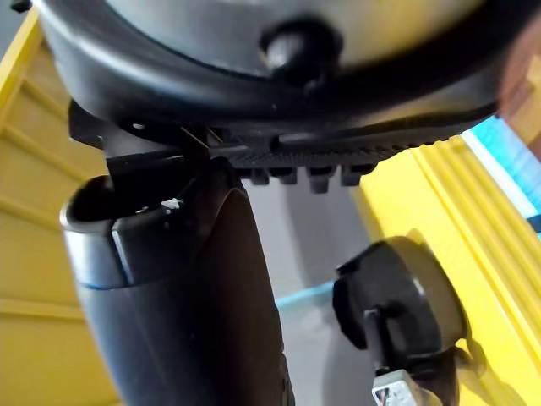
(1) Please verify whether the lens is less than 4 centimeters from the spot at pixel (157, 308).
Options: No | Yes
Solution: No
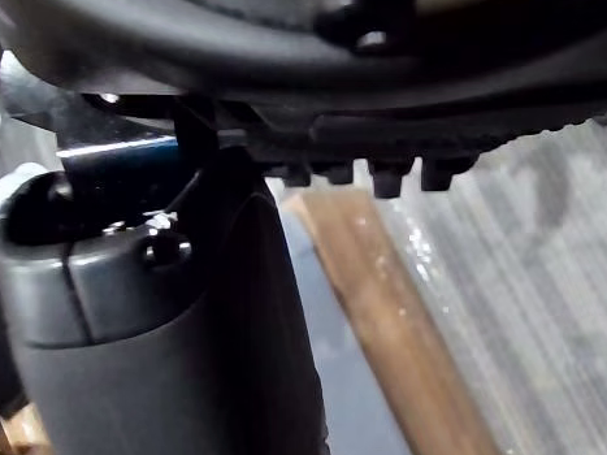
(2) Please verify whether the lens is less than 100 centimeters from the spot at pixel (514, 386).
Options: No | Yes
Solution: Yes
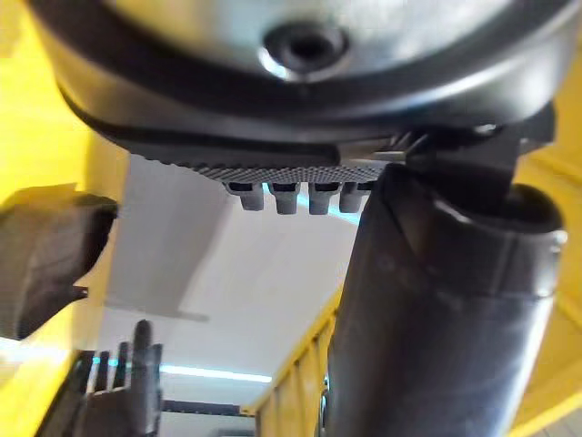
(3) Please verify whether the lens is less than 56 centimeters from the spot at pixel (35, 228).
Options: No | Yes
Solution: Yes
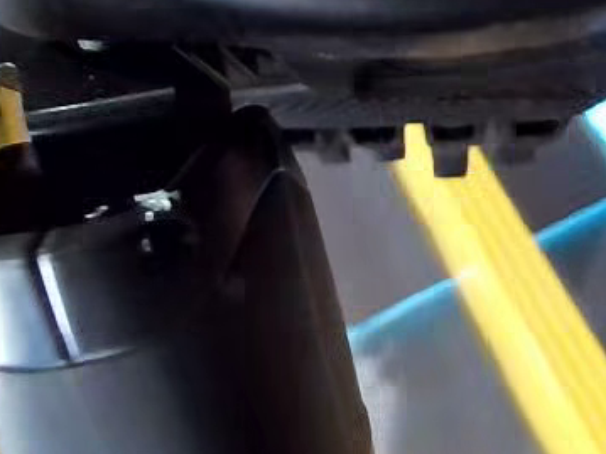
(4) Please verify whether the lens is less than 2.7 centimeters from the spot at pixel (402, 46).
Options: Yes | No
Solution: No
